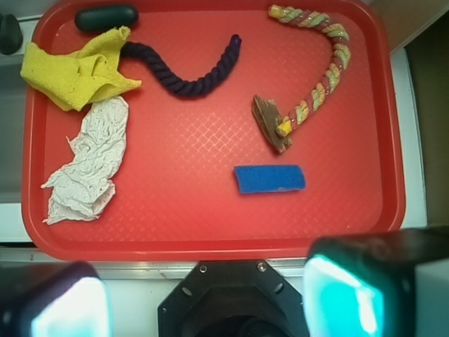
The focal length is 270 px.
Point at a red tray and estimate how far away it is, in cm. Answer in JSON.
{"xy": [205, 227], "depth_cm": 29.4}
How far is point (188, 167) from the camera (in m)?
0.300
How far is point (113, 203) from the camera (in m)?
0.294
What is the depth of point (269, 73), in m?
0.312
